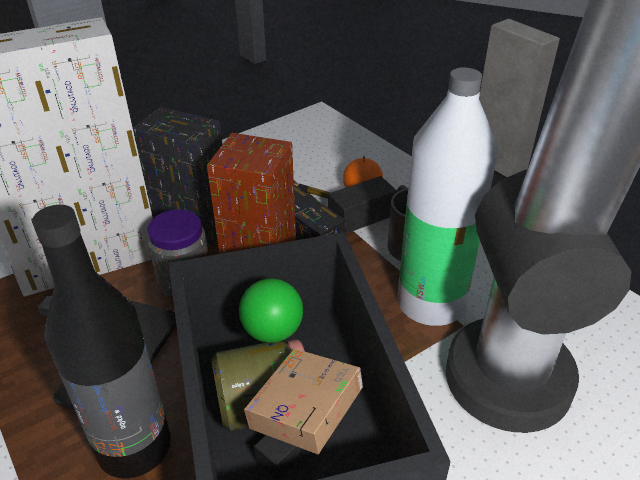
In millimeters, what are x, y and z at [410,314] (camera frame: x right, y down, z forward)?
(112, 92, 791)

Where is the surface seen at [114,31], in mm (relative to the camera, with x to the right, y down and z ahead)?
(-966, -980, 3003)

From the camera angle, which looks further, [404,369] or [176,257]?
[176,257]

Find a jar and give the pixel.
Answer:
(174, 243)

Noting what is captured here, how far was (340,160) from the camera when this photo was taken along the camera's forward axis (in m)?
1.067

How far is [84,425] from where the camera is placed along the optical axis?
588 mm

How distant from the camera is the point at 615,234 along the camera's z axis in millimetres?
1857

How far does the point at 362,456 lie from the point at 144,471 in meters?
0.218

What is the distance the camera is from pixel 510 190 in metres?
0.595

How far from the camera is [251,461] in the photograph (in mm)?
644

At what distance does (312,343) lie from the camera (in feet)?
2.497

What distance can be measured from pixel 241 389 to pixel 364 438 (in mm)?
142

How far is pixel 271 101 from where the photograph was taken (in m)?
2.477

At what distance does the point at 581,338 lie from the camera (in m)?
0.770

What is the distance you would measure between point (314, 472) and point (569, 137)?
0.394 m

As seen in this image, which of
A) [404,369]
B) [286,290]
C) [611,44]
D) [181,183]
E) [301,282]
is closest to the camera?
[611,44]

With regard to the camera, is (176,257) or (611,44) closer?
(611,44)

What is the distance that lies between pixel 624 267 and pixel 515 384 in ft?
0.617
